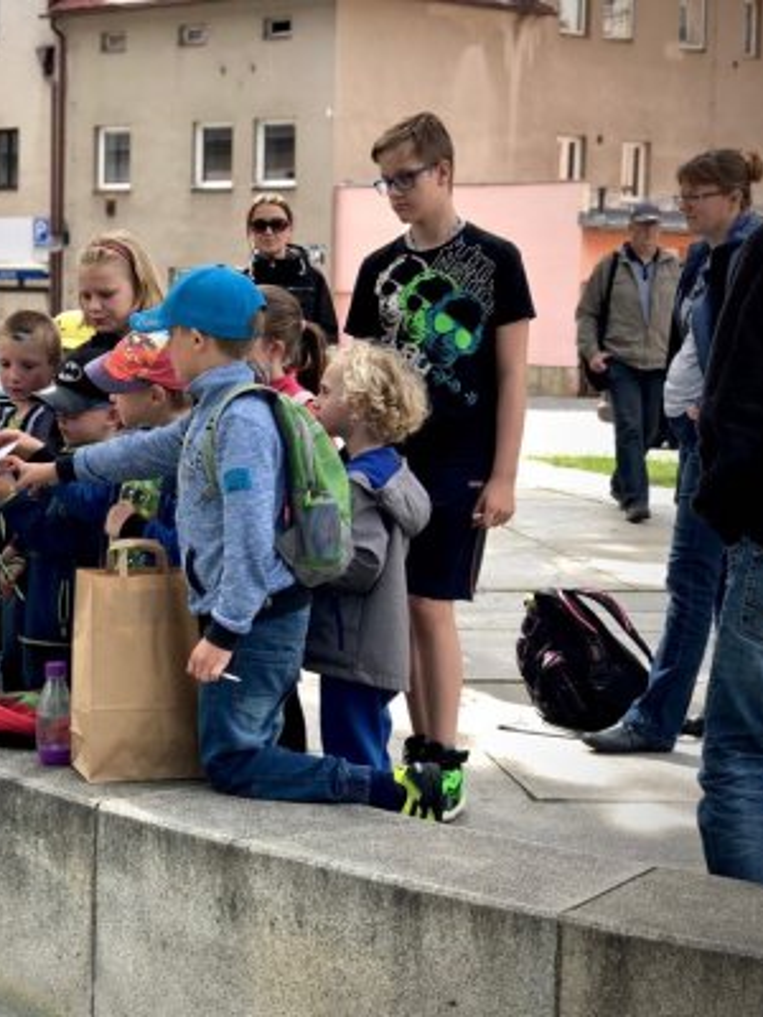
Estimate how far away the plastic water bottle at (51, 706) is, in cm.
576.6
